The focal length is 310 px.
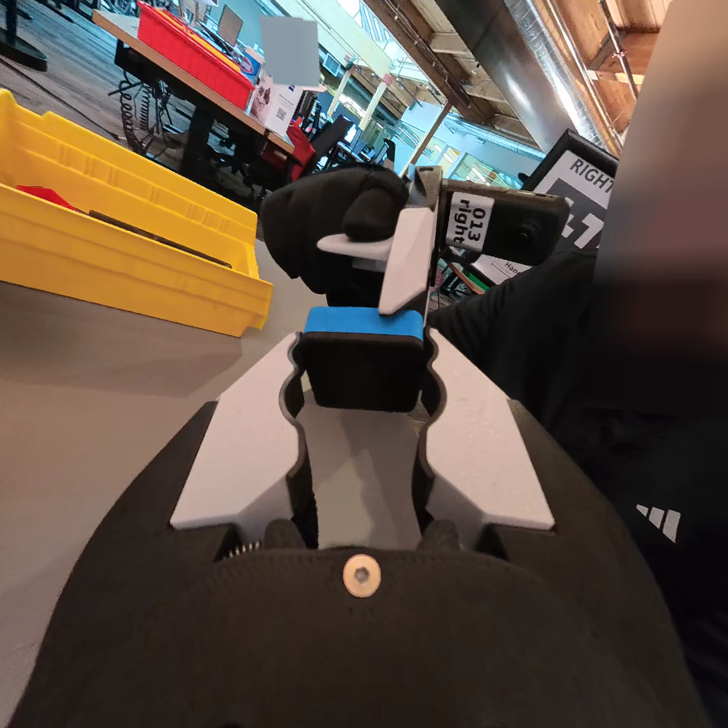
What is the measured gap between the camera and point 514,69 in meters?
3.668

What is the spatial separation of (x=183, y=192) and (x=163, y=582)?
0.533m

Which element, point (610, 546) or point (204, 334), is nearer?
point (610, 546)

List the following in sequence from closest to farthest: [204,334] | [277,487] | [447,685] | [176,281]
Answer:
[447,685]
[277,487]
[176,281]
[204,334]

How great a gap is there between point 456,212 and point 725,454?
30.2cm

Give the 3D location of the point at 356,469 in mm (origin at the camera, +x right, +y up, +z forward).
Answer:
(-9, -129, 376)

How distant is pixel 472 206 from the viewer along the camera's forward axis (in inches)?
8.58

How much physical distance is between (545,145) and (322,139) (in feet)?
12.411

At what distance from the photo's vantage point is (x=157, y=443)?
267 millimetres

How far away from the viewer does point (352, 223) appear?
0.151 meters

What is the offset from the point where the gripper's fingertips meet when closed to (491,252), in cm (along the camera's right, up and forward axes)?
(9.7, 6.9, 7.9)

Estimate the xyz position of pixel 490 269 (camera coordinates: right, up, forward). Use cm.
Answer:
(30.3, 22.5, 73.0)

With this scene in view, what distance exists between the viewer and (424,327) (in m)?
0.129

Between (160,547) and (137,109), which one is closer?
(160,547)

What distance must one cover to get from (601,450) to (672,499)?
0.063m

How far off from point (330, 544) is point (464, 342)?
13.03 inches

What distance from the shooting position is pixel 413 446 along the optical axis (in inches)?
18.66

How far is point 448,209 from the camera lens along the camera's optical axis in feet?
0.754

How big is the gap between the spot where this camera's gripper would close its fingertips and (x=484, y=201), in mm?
142

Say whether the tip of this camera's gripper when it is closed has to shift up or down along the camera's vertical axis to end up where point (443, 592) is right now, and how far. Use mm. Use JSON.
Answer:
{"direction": "down", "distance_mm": 51}

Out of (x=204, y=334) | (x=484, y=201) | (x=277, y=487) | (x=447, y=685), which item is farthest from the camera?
(x=204, y=334)

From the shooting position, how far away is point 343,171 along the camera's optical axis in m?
0.184

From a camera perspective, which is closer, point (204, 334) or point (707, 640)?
point (707, 640)

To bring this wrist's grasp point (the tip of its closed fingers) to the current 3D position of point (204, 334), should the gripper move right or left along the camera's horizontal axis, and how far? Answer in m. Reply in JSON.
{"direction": "left", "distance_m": 0.202}

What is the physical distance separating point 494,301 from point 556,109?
5.319 m

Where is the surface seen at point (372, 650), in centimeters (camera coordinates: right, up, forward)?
(0.1, -3.9, 4.2)

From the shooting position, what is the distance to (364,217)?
15.3 centimetres
